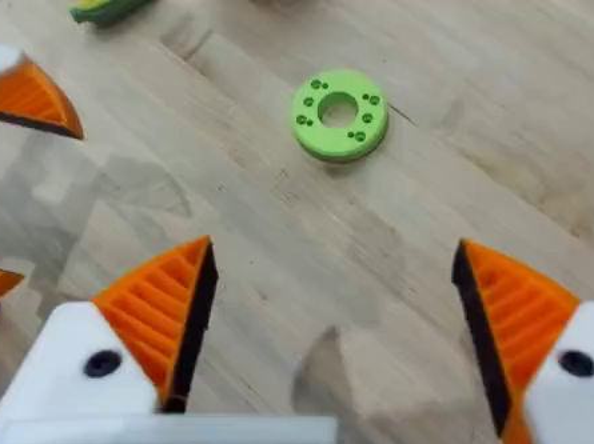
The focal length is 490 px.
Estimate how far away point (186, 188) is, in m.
0.46
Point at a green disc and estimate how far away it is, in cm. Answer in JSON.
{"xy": [337, 144], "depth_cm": 43.6}
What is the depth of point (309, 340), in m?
0.41
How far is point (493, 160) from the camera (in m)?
0.44
